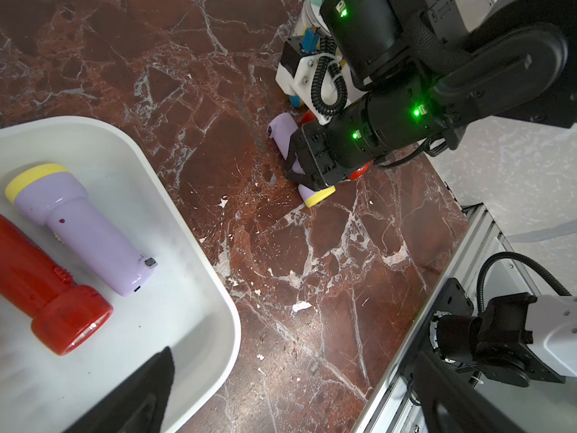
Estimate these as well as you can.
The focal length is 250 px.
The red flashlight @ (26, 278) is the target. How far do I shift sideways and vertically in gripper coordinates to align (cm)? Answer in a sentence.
The in-plane displacement from the gripper axis to the red flashlight @ (26, 278) amounts to 20.5 cm left and 3.5 cm down.
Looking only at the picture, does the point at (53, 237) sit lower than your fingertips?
No.
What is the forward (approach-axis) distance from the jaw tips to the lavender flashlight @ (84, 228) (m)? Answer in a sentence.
Measured along the approach axis, the fingertips are short of the lavender flashlight @ (84, 228) by 0.126 m.
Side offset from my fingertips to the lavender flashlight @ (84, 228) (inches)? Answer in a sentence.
The lateral move that lines the hand up with the lavender flashlight @ (84, 228) is 7.0 in left.
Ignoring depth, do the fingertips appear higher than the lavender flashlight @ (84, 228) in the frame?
No.
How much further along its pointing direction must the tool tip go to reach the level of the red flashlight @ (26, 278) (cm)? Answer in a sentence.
For the fingertips to be even with the red flashlight @ (26, 278), the arm must advance 9.1 cm.
